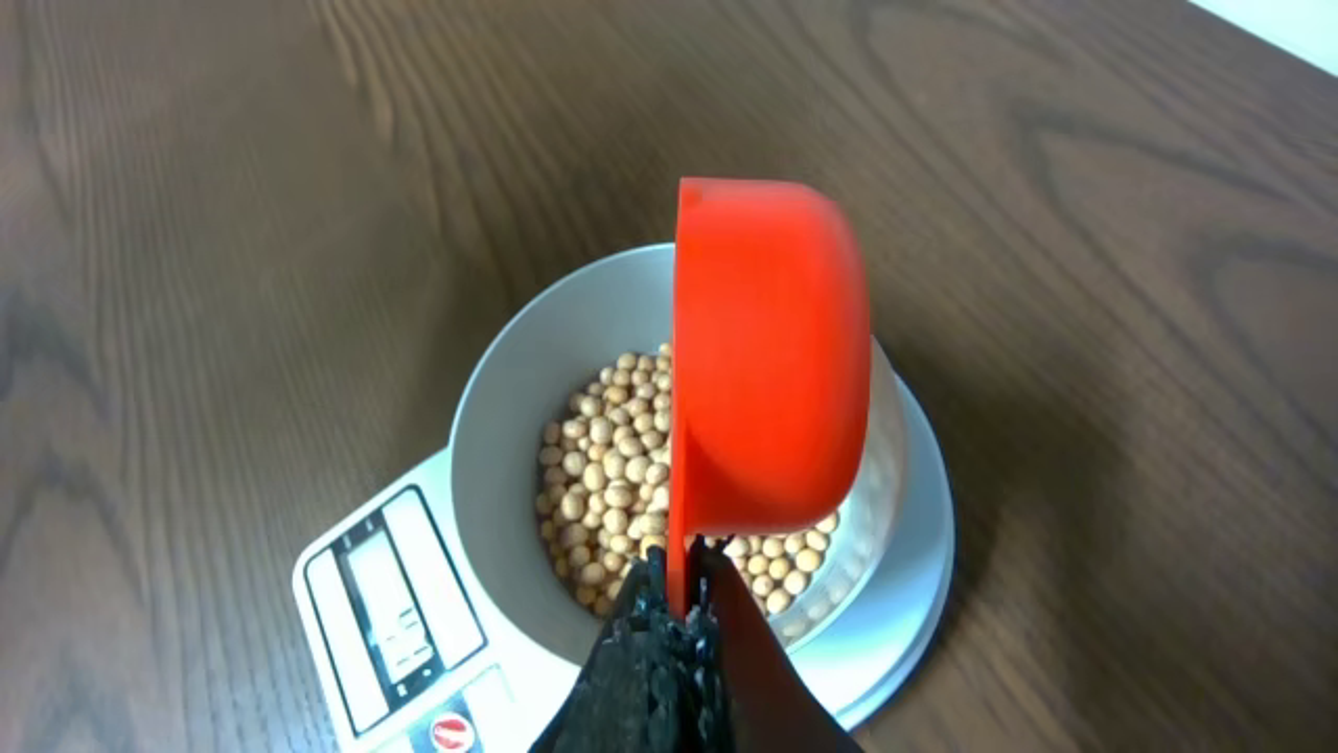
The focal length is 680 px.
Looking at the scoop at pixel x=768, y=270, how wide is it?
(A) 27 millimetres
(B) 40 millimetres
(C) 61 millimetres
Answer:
A
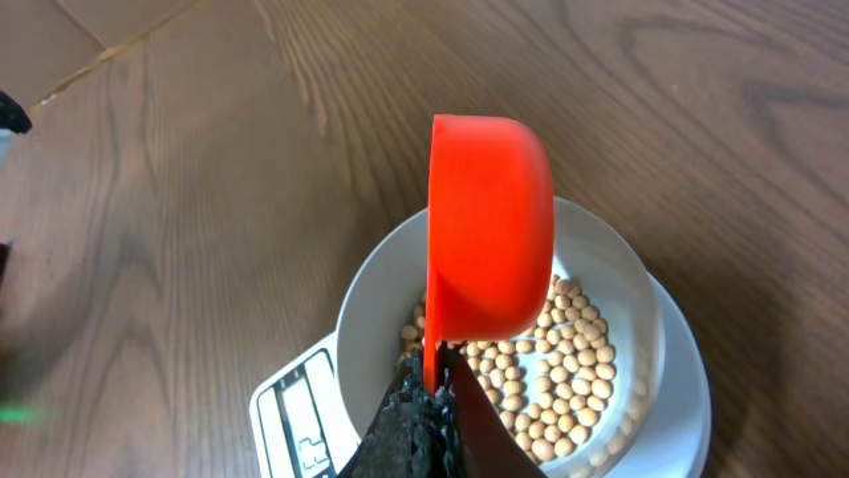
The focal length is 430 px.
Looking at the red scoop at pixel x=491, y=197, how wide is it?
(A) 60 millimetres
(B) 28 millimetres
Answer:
B
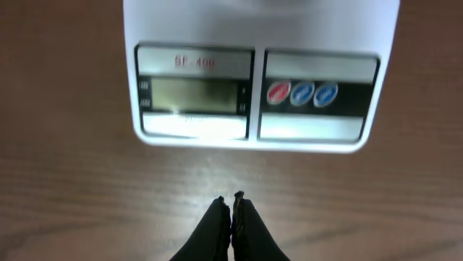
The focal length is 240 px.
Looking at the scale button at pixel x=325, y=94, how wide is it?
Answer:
14 millimetres.
